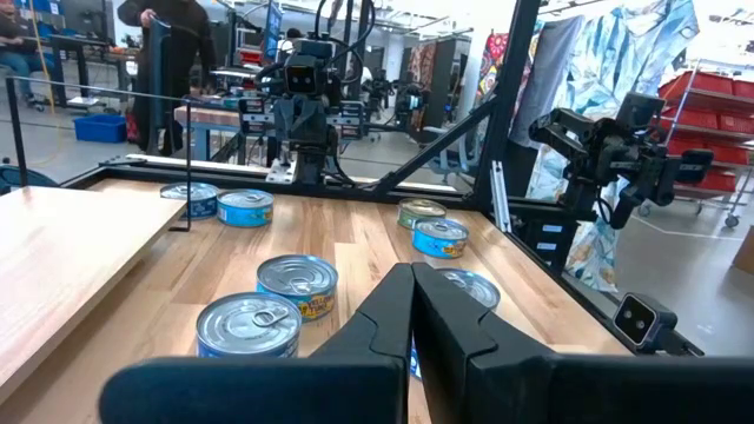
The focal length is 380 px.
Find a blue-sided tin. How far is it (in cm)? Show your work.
Location: (250, 322)
Endpoints: (197, 325), (300, 324)
Apparent span = √((300 - 197)² + (325 - 324)²) = 103 px
Physical span ≈ 8.3 cm
Depth = focal length · physical span / apparent span = 380 · 8.3 / 103 = 30.6 cm
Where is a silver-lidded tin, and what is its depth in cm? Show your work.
Location: (244, 207)
Endpoints: (218, 208), (272, 208)
Apparent span = 272 - 218 = 54 px
Physical span ≈ 8.1 cm
Depth = focal length · physical span / apparent span = 380 · 8.1 / 54 = 57.0 cm
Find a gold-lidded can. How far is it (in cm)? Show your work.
Location: (415, 207)
Endpoints: (398, 213), (445, 213)
Apparent span = 445 - 398 = 47 px
Physical span ≈ 8.2 cm
Depth = focal length · physical span / apparent span = 380 · 8.2 / 47 = 66.3 cm
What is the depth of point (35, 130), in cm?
374.2
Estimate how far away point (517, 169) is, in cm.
307.4
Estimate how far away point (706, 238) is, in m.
3.618
